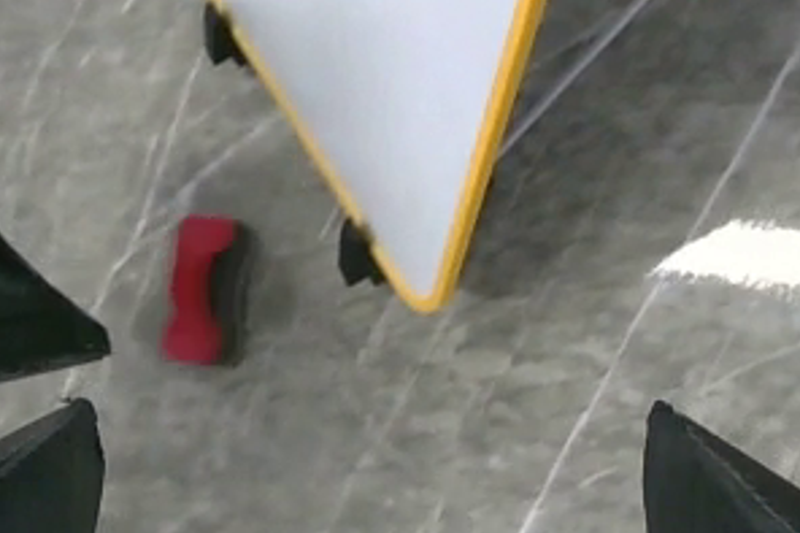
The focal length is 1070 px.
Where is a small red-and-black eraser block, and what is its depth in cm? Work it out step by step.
Location: (212, 250)
Endpoints: (198, 363), (220, 218)
Apparent size = √((220 − 198)² + (363 − 218)²) = 147 px
True size ≈ 6.9 cm
Distance from the camera = focal length × true size / apparent size = 1070 × 6.9 / 147 = 50.2 cm
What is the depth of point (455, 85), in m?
0.34
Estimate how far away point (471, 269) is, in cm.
44.1
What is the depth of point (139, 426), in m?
0.56
